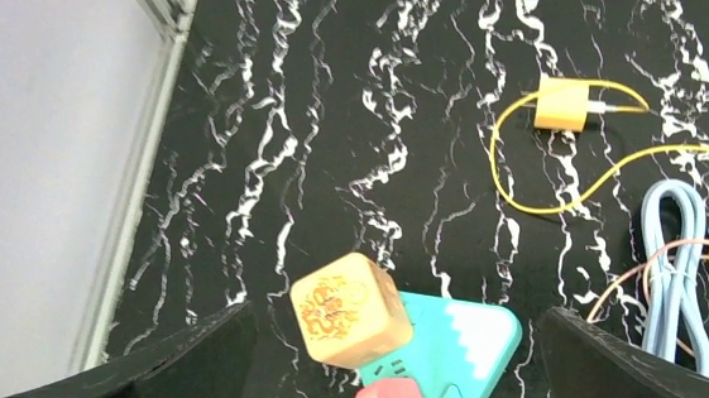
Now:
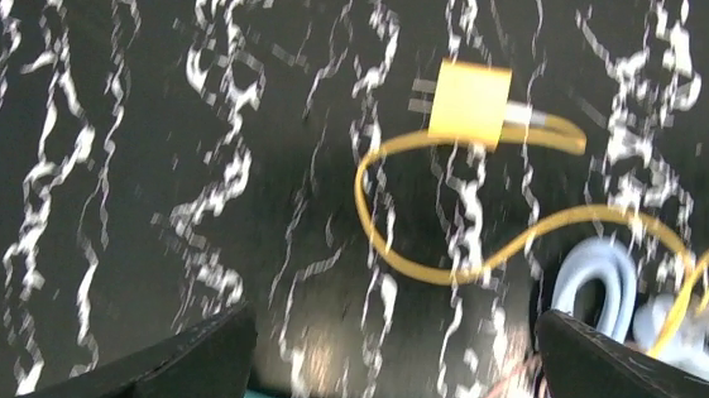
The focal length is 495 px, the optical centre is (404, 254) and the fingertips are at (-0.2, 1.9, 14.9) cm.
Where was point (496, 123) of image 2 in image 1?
[582, 112]
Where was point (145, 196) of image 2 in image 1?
[331, 175]
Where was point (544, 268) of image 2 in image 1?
[630, 209]
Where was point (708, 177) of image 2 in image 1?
out of view
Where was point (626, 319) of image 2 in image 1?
[701, 227]
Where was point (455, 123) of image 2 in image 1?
[553, 113]
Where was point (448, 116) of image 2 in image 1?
[547, 110]
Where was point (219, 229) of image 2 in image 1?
[384, 195]
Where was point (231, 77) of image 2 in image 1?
[393, 103]
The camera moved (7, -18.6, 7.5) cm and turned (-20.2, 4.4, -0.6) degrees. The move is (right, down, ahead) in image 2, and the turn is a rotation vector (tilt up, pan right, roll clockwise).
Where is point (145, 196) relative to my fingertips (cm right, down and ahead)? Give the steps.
In image 1: (331, 175)
Lens distortion: small
Without the rotation = (331, 175) rotated by (20.2, -4.4, 0.6) degrees = (281, -28)
Disparity in y = -28 - 196 = -224 px
Pixels from centre = -28 - 254 = -282 px
Depth = (focal length · move down - pixels from centre · move ahead) / disparity = (495 · (-18.6) - (-282) · 7.5) / (-224) = (-9207 - (-2115)) / (-224) = -7092 / (-224) = 31.7 cm
Right of the camera ≈ -16.8 cm
Down from the camera ≈ -3.8 cm
From the fingertips = (right, down, depth) - fingertips = (-16.8, -3.8, 31.7) - (-0.2, 1.9, 14.9) = (-16.6, -5.7, 16.8) cm
Would the fingertips close on that exact spot? no
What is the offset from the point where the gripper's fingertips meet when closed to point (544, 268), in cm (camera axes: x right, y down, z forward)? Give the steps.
In image 1: (630, 209)
Lens distortion: small
Without the rotation = (630, 209) rotated by (20.2, -4.4, 0.6) degrees = (606, 26)
Disparity in y = 26 - 268 = -242 px
Pixels from centre = 26 - 254 = -228 px
Depth = (focal length · move down - pixels from centre · move ahead) / disparity = (495 · (-18.6) - (-228) · 7.5) / (-242) = (-9207 - (-1710)) / (-242) = -7497 / (-242) = 31.0 cm
Right of the camera = (x - centre x) · depth / focal length = (544 - 404) · 31.0 / 495 = 8.8 cm
Down from the camera = (y - centre y) · depth / focal length = (268 - 254) · 31.0 / 495 = 0.9 cm
From the fingertips = (right, down, depth) - fingertips = (8.8, 0.9, 31.0) - (-0.2, 1.9, 14.9) = (9.0, -1.0, 16.1) cm
Would the fingertips close on that exact spot? no
